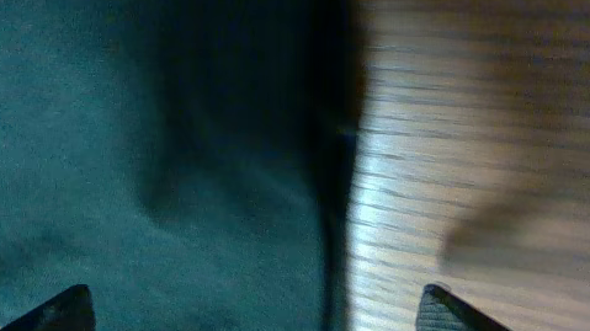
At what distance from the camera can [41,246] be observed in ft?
0.461

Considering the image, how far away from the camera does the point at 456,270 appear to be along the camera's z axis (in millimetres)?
109

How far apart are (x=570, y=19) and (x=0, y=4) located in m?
0.129

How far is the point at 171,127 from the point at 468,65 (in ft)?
0.230

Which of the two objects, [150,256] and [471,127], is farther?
[150,256]

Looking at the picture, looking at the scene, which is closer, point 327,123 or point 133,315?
point 327,123

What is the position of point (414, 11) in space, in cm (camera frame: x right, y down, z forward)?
(2.3, -3.1, 8.2)

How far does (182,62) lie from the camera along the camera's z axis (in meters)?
0.094

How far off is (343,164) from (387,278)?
1.52 inches

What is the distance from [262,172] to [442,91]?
0.150ft

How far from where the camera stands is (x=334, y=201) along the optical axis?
0.105 m

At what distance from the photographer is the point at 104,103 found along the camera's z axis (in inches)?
4.08

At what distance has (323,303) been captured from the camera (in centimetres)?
12.1

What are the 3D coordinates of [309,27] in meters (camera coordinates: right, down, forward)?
(0.003, -0.029, 0.086)

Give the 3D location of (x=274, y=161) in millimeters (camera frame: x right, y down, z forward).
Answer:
(-6, -1, 101)

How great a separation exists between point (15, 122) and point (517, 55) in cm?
13.5

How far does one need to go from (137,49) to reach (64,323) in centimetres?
6.3

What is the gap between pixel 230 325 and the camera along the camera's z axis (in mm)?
134

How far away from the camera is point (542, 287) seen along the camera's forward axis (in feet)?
0.344

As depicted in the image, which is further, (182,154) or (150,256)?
(150,256)

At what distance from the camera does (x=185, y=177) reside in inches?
4.30
